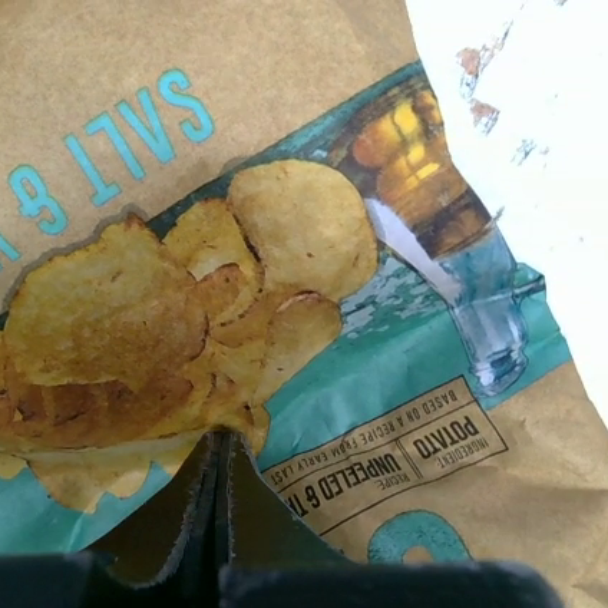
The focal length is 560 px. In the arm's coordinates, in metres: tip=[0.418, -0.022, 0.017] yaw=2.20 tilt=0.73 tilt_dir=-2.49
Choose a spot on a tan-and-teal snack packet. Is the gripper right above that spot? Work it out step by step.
Tan-and-teal snack packet: pixel (98, 235)
Spot straight below the gripper: (225, 441)
Error right in the image ≈ -0.025 m
Error up in the image ≈ 0.051 m
Image right, in the arm's axes = (cos(yaw), sin(yaw)) = (cos(2.20), sin(2.20)) = (-0.589, 0.808)
Image up, in the arm's axes = (-sin(yaw), cos(yaw)) = (-0.808, -0.589)
Move = error right · image right + error up · image up = -0.025 · (-0.589, 0.808) + 0.051 · (-0.808, -0.589) = (-0.026, -0.050) m
Target = tip + move = (0.418, -0.022) + (-0.026, -0.050) = (0.392, -0.072) m
Length of the move = √((-0.026)² + (-0.050)²) = 0.056 m
Lined up (within 0.02 m)? 0.056 ≥ 0.02, so no
